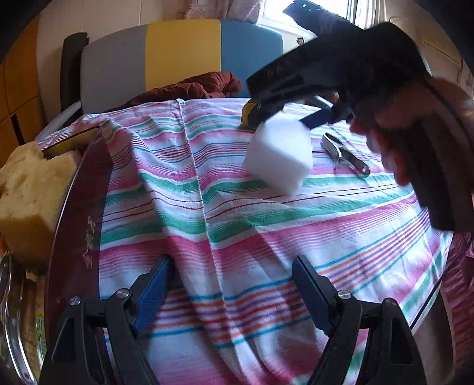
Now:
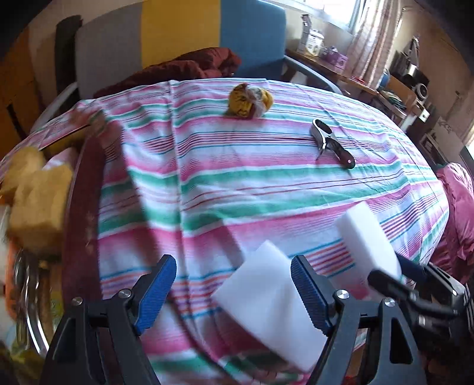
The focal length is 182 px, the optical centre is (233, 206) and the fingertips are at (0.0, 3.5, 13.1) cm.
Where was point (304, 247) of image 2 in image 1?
[343, 251]
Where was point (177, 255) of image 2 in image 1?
[203, 266]
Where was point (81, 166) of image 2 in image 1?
[85, 166]
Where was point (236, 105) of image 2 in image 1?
[249, 120]
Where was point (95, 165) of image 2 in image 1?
[101, 170]
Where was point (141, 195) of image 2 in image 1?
[156, 199]
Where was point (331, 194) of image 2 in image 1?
[356, 201]
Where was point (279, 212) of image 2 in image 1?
[312, 217]
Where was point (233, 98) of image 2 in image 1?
[245, 113]
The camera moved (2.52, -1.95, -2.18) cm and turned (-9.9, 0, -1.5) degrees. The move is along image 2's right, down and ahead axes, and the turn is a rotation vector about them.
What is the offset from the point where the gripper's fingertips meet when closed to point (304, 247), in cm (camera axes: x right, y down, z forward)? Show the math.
In image 1: (343, 251)
Lens distortion: too large to triangulate
Depth by eye ≈ 15.8 cm
Right of the camera ≈ 6.6 cm
Down from the camera ≈ 3.8 cm
From the fingertips = (right, down, depth) − fingertips = (6.6, 3.8, 15.8) − (0.0, 3.5, 13.1) = (6.6, 0.3, 2.7) cm
Between the fingers? no
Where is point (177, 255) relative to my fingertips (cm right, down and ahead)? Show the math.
In image 1: (203, 266)
Lens distortion: too large to triangulate
Depth by eye ≈ 13.6 cm
Right of the camera ≈ -4.4 cm
Down from the camera ≈ 3.8 cm
From the fingertips = (right, down, depth) − fingertips = (-4.4, 3.8, 13.6) − (0.0, 3.5, 13.1) = (-4.4, 0.3, 0.5) cm
Between the fingers? maybe
